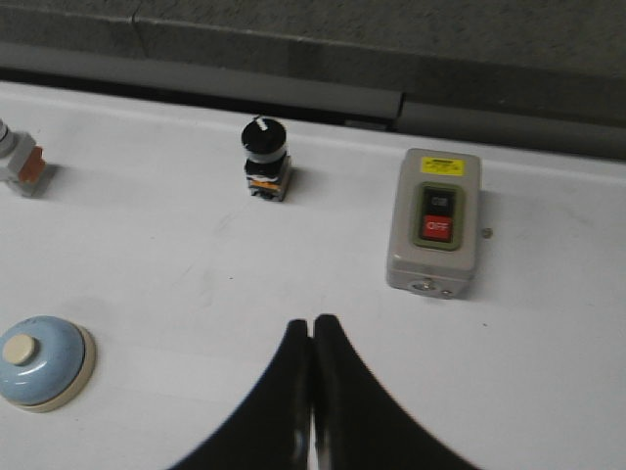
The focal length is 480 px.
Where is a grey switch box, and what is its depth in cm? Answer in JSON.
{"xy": [431, 257], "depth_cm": 32.6}
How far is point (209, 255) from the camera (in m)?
0.388
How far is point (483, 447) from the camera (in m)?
0.311
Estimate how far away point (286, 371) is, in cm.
8.6
